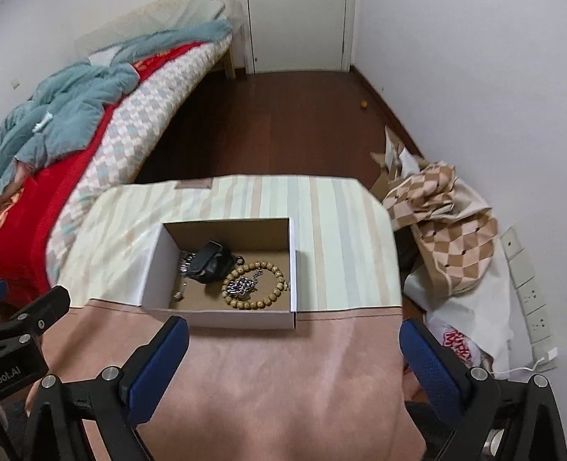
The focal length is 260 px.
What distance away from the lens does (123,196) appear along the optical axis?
0.450 metres

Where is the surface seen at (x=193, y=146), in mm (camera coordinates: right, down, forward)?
(-497, -468, 1303)

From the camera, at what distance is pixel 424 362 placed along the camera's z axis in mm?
80

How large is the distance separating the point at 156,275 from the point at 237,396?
0.582 ft

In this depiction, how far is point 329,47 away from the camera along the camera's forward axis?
177.6 cm

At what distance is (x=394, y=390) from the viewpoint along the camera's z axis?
0.787 feet

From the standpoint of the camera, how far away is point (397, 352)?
267 millimetres

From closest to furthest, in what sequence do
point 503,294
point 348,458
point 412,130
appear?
point 348,458
point 503,294
point 412,130

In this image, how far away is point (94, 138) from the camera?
1.787 feet

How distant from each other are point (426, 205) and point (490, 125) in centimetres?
39.2

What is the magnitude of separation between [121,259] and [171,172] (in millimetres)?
937

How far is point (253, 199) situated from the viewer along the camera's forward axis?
420 millimetres

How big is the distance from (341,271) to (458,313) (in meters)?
0.472

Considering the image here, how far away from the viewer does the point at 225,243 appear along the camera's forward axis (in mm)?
346

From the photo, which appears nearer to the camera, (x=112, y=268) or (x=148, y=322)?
(x=148, y=322)

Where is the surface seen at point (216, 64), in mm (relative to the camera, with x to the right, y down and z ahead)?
(-607, -1480, 1867)

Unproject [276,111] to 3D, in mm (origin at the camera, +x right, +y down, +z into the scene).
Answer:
(-51, -748, 1487)

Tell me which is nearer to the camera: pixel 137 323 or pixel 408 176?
pixel 137 323

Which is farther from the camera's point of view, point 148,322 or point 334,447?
point 148,322

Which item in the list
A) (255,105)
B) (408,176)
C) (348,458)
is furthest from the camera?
(255,105)

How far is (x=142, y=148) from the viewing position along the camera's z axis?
1.991 ft

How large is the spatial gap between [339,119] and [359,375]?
1.446m

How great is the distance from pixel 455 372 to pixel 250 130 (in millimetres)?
1463
